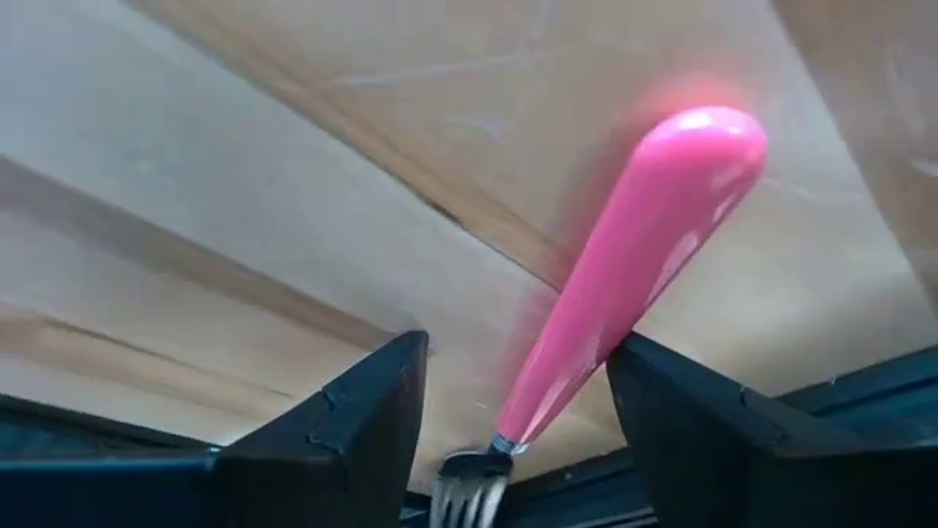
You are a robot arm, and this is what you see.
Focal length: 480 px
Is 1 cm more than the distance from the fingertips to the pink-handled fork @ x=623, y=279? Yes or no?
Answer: no
